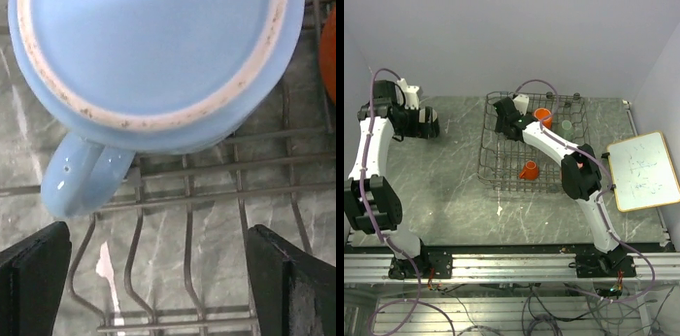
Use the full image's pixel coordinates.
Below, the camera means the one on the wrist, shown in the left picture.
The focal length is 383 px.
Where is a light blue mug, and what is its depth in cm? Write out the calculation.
Position in the image: (146, 34)
Edge pixels: (30, 87), (273, 87)
Span in the image = 273 - 30 = 243 px
Physical span ≈ 8.3 cm
Depth = focal length * physical span / span in the image = 383 * 8.3 / 243 = 13.1 cm
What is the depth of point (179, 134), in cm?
12.6
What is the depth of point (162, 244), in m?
0.224
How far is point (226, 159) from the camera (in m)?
0.218
